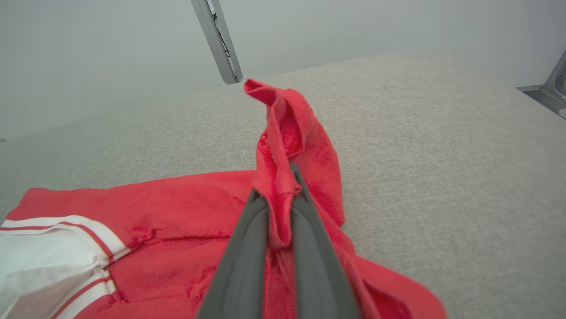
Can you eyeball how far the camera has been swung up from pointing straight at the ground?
44 deg
